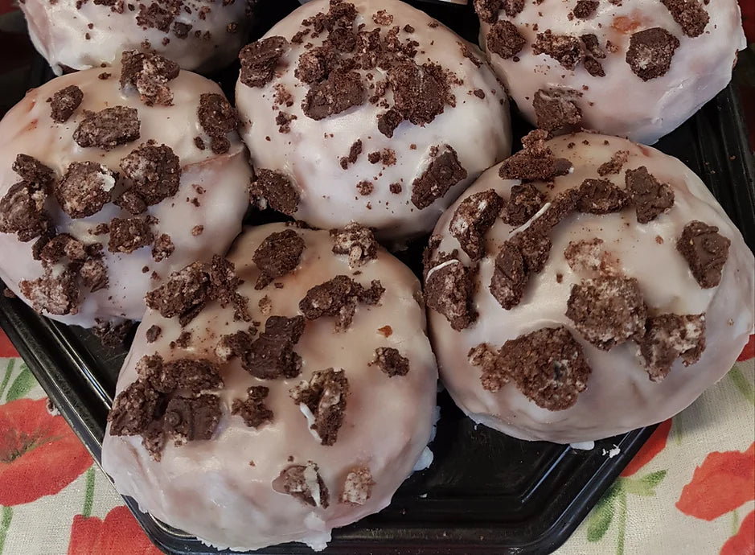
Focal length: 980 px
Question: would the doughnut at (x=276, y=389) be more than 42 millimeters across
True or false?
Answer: True.

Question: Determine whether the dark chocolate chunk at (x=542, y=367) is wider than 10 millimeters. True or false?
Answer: True.

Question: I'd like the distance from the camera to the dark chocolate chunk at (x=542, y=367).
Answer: 241 millimeters.

